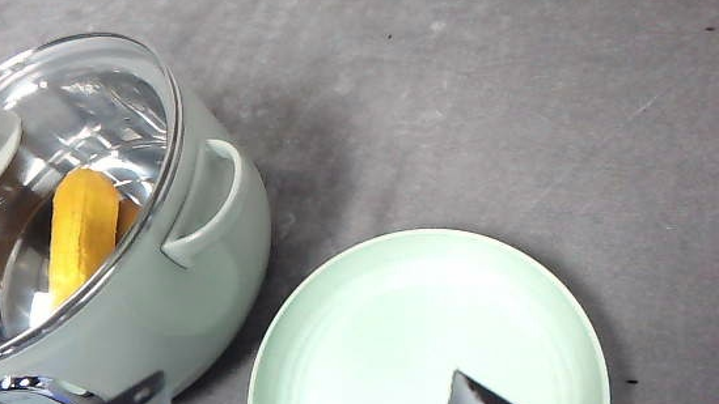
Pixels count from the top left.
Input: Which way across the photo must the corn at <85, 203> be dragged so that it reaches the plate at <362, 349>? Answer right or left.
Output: right
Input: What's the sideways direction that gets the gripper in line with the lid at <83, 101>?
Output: left
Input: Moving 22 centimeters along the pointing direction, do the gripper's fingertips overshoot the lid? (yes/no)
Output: no
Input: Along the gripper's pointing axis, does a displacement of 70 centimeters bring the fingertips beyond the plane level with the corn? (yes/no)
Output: yes
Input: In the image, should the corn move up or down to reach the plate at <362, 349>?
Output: down
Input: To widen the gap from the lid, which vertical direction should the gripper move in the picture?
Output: down
